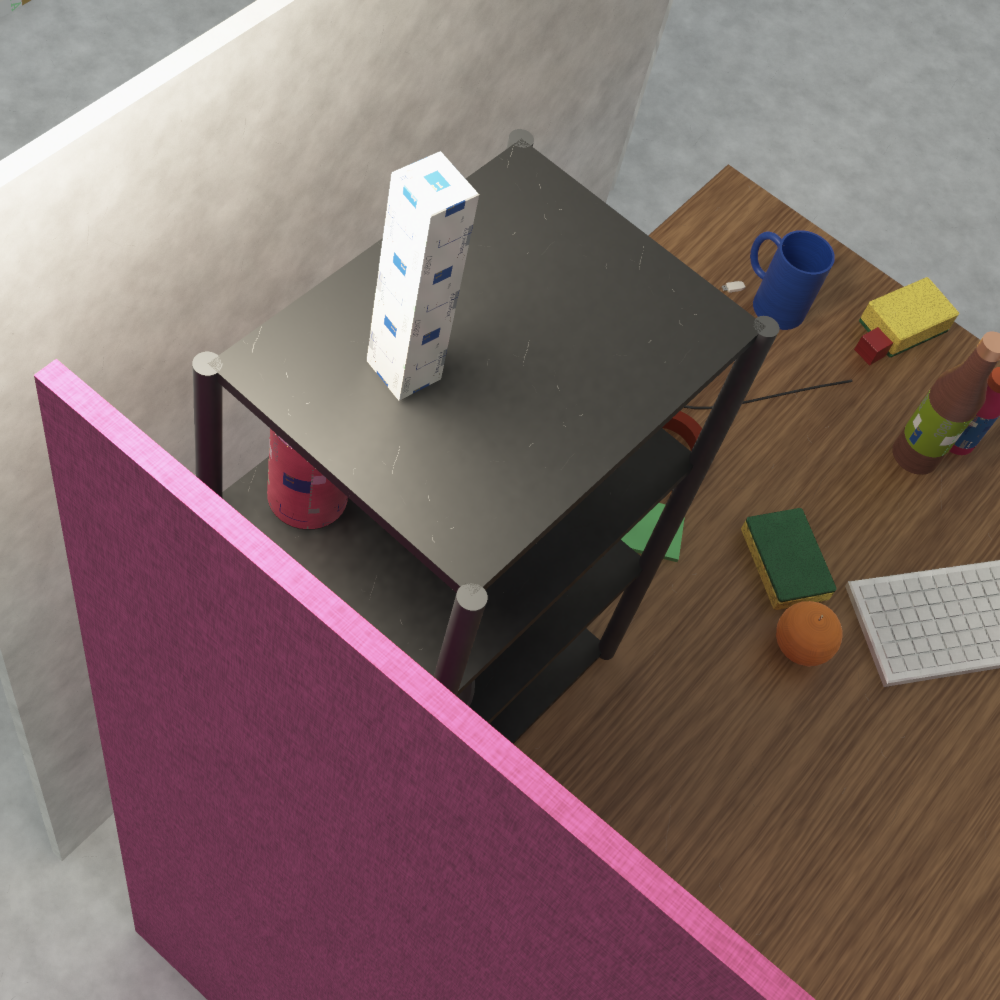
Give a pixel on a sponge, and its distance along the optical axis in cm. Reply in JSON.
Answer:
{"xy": [910, 315], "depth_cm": 193.6}

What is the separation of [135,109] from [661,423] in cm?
49.4

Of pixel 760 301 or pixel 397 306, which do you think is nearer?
pixel 397 306

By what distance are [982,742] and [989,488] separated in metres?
0.347

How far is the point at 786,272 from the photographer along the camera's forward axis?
1862 mm

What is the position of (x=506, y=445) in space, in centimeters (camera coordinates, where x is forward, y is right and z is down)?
(107.1, 0.5, -3.9)

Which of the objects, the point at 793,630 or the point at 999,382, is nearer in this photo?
the point at 793,630

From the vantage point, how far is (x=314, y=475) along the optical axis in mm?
1155

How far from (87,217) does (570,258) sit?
1.333 ft

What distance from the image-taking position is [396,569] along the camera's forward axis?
122.3 cm

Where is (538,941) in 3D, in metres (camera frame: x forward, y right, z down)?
(1.086, 0.028, 0.319)

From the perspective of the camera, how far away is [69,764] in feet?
6.605

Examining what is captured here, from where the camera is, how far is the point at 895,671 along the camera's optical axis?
5.526 ft

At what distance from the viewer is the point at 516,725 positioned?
5.199ft

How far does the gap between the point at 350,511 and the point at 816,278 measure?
85.0cm

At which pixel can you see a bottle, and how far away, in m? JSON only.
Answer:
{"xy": [947, 409], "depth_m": 1.746}

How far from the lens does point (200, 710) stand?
1.278m

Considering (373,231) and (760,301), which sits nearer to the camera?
(373,231)

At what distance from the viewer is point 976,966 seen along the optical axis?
1.538 metres
